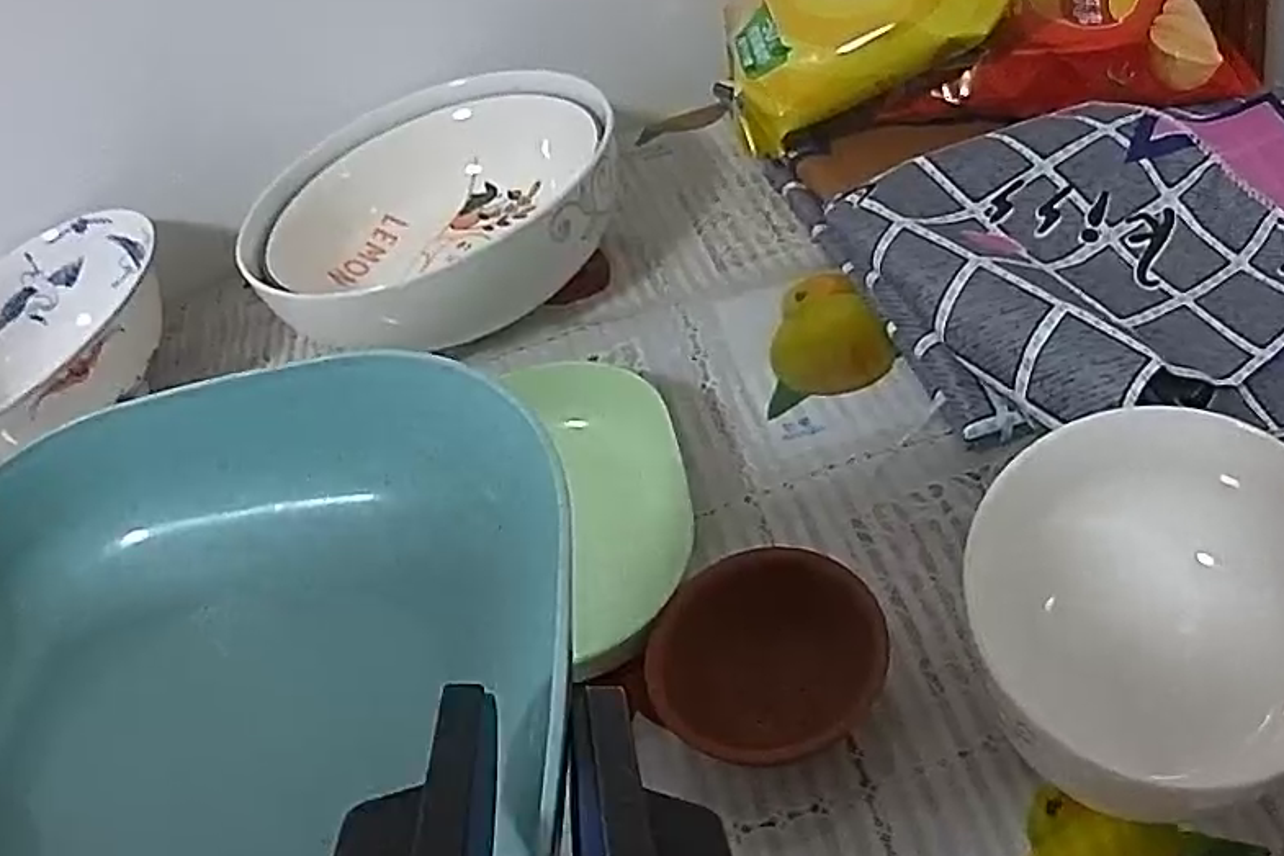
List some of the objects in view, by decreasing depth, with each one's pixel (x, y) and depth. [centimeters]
white bowl: [422, 193], 54.8 cm
white bowl: [453, 293], 42.2 cm
light green plate: [614, 439], 38.9 cm
small brown clay bowl: [766, 655], 30.1 cm

